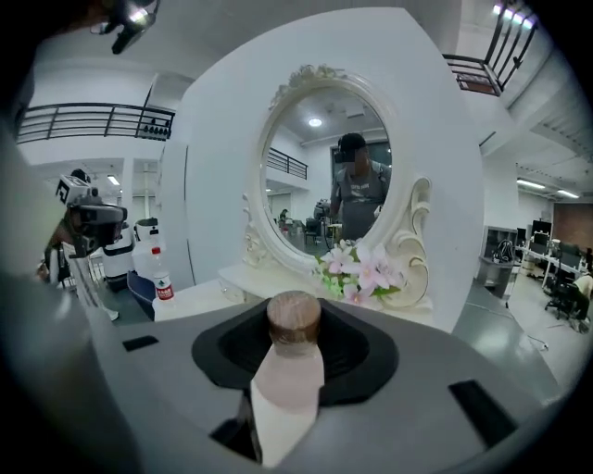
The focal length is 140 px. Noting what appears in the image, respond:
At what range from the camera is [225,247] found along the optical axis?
782 mm

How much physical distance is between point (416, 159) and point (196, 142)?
1570 mm

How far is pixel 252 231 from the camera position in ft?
1.862

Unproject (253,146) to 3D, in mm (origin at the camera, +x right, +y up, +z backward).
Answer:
(-175, 353, -496)

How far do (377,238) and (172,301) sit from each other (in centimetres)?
72.7

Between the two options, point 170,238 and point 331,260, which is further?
point 170,238

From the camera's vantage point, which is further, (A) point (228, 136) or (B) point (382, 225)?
(A) point (228, 136)

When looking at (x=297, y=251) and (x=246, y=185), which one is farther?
(x=246, y=185)

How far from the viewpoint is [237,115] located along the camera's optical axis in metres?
0.581

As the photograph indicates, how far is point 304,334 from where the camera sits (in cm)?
7.8

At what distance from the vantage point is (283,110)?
16.51 inches

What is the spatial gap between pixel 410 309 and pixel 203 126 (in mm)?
1684

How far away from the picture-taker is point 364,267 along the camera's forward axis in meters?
0.208

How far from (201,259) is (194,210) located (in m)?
0.451

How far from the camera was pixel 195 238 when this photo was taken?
1155 mm

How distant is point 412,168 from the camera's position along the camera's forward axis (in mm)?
239

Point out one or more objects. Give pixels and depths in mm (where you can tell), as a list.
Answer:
- small container [290,370]
- oval mirror [323,166]
- round brown cap [296,320]: 79 mm

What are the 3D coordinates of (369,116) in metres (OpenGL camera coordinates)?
(0.196, 0.323, -0.290)
